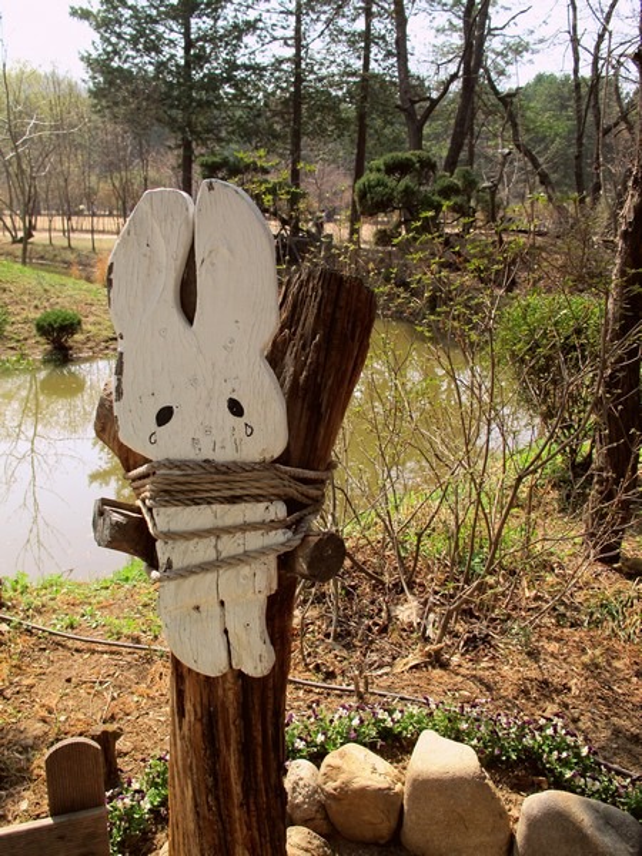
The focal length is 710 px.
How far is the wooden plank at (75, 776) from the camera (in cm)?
140.0
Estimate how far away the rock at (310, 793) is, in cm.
225.8
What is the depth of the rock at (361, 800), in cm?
222.9
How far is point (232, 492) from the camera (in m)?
1.314
